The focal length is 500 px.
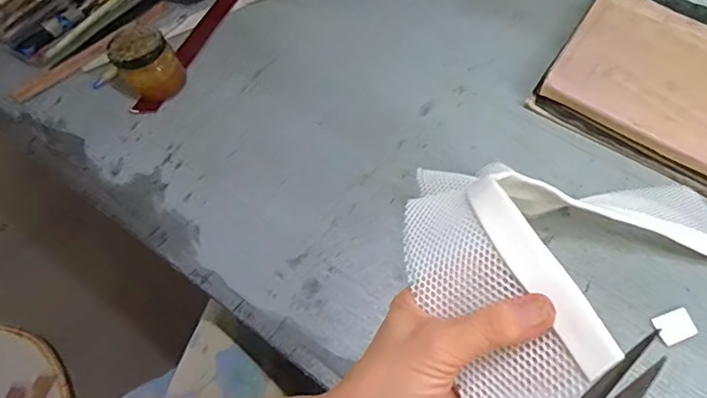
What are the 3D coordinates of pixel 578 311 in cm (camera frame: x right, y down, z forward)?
(11.1, 5.5, 24.0)

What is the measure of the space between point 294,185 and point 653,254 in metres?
0.361

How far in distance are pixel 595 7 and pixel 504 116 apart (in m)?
0.163

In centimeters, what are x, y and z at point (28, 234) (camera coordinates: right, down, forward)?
(-87.4, 9.5, 146.2)

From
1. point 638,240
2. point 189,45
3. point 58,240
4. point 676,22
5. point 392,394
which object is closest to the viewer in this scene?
point 392,394

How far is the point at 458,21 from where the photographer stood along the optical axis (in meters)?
0.596

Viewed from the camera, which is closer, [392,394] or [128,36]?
[392,394]

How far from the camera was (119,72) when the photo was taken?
0.615 m

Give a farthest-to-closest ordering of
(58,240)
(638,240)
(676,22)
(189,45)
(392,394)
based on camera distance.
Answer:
(58,240) → (189,45) → (676,22) → (638,240) → (392,394)

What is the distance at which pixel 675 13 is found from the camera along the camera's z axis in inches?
20.33

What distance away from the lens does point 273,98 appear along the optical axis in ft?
1.894

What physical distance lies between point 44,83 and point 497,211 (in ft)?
1.915

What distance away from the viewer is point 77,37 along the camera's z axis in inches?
25.38

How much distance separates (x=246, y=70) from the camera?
596 millimetres

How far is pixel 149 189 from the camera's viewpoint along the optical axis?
0.547 metres

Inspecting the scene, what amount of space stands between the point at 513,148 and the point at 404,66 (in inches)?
6.33

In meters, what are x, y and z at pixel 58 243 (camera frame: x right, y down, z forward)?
(-0.788, 0.117, 1.447)

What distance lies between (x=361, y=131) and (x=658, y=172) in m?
0.310

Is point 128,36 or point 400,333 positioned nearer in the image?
point 400,333

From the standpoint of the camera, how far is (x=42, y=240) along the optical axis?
1451mm

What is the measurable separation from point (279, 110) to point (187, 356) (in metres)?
0.289

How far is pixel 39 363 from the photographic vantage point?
722 mm

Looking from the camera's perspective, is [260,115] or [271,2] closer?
[260,115]
